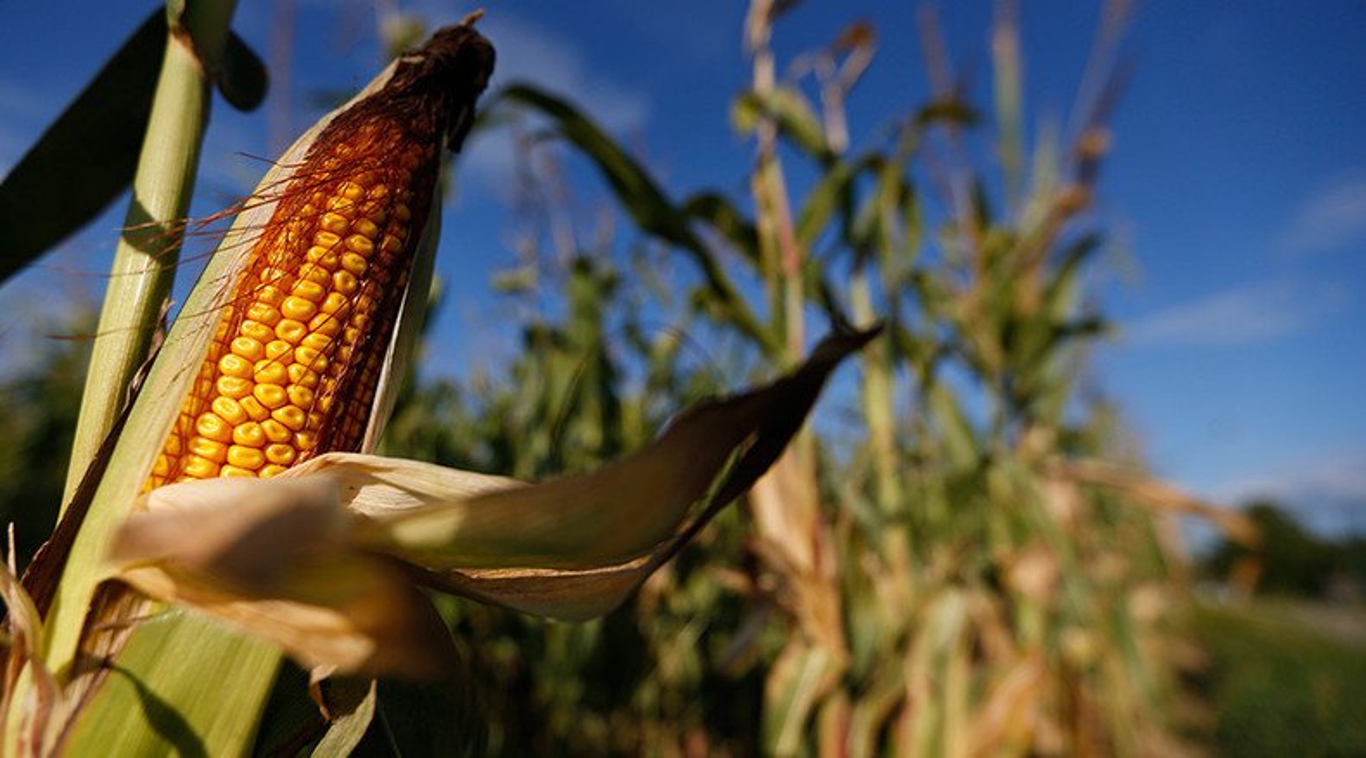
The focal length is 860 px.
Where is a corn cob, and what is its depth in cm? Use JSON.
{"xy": [312, 295], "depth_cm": 24.6}
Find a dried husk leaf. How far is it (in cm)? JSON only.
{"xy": [448, 530], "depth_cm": 18.8}
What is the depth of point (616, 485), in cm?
18.4
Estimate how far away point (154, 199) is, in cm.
25.8
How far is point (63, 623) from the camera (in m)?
0.201
